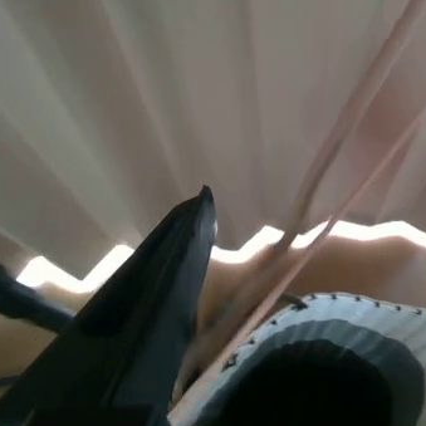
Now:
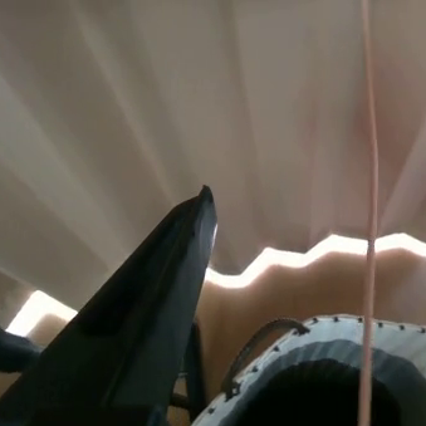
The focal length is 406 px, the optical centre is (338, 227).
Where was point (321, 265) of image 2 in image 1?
[319, 248]
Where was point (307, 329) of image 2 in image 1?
[305, 305]
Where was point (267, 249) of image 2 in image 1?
[265, 227]
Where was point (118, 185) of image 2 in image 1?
[125, 154]
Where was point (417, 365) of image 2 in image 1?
[411, 347]
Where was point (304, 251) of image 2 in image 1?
[303, 233]
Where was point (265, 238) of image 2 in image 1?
[265, 217]
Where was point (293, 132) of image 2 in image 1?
[301, 111]
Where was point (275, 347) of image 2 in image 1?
[273, 320]
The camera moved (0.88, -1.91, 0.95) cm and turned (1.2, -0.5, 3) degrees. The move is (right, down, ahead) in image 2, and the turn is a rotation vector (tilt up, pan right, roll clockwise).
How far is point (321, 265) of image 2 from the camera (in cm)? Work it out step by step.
In image 1: (319, 248)
Lens distortion: small
Corrected for the turn = (319, 248) rotated by (-1.2, 0.5, -3) degrees = (324, 257)
Shift in y = 257 − 265 = -8 px, too small to triangulate
Depth ≈ 115.9 cm
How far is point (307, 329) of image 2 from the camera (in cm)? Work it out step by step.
In image 1: (305, 305)
Lens distortion: small
Corrected for the turn = (305, 305) rotated by (-1.2, 0.5, -3) degrees = (313, 315)
Shift in y = 315 − 329 = -14 px
Pixels from centre = 315 − 227 = 88 px
Depth = (focal length × move down − pixels from centre × move ahead) / shift = (406 × (-1.91) − 88 × 0.95) / (-14) = (-775.46 − 83.6) / (-14) = -859.06 / (-14) = 61.4 cm
